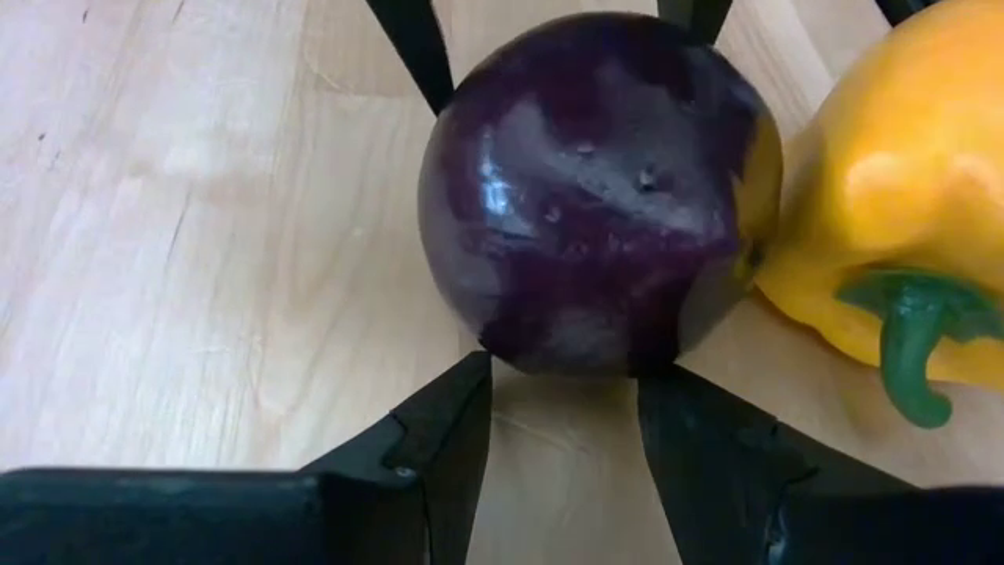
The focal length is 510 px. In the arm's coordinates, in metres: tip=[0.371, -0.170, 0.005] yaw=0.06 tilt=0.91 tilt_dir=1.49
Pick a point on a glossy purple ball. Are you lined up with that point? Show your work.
Glossy purple ball: pixel (593, 187)
Where the gripper would land if lowered straight down: (553, 376)
Gap right in the picture ≈ -0.008 m, ignoring height (the point only appears right of the landing spot because of the viewpoint)
Gap up in the picture ≈ 0.004 m
Picture right, in the arm's axes = (cos(yaw), sin(yaw)) = (cos(0.06), sin(0.06)) = (0.998, 0.060)
Picture up, in the arm's axes = (-sin(yaw), cos(yaw)) = (-0.060, 0.998)
Move = gap right × picture right + gap up × picture up = -0.008 × (0.998, 0.060) + 0.004 × (-0.060, 0.998) = (-0.008, 0.004) m
Target = tip + move = (0.371, -0.170) + (-0.008, 0.004) = (0.363, -0.166) m
Distance to move = √((-0.008)² + 0.004²) = 0.009 m
Lined up (within 0.02 m)? 0.009 < 0.02, so yes
